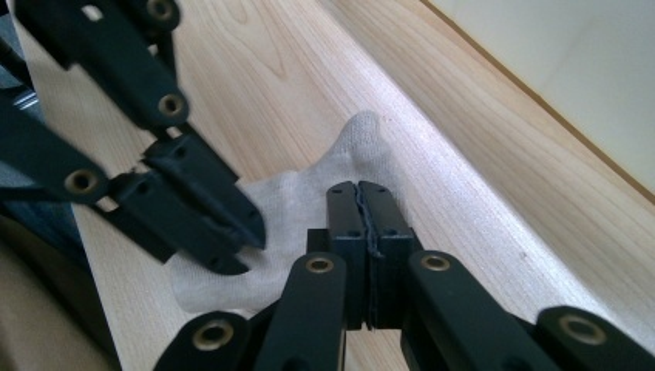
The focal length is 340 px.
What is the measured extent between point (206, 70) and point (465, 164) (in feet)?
0.473

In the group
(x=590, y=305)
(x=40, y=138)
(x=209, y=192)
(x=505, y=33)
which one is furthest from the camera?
(x=505, y=33)

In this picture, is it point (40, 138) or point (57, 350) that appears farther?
point (57, 350)

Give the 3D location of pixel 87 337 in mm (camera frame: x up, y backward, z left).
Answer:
(-75, -163, 118)

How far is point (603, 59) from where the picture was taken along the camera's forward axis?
11.3cm

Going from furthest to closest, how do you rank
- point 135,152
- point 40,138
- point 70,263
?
point 70,263 > point 135,152 > point 40,138

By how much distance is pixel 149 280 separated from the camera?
147 millimetres

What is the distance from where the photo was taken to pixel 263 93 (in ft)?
0.574

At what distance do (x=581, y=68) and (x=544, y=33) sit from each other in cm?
1.9

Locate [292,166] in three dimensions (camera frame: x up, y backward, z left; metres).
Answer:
(0.009, -0.158, 0.016)

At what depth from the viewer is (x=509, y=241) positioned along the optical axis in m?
0.134

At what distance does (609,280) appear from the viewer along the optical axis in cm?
12.5

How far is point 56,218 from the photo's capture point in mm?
233

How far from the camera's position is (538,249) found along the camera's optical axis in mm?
131

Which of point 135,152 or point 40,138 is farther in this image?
point 135,152

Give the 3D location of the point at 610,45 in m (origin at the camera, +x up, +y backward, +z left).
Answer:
(0.045, -0.107, -0.091)

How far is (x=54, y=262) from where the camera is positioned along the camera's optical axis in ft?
0.687

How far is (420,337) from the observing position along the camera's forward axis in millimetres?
61

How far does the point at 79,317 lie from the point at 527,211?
0.719ft

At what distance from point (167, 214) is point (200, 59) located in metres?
0.137

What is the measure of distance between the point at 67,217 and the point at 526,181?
28.1 cm

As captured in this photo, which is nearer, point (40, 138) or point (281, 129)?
point (40, 138)

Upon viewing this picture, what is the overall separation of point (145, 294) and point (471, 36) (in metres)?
0.193
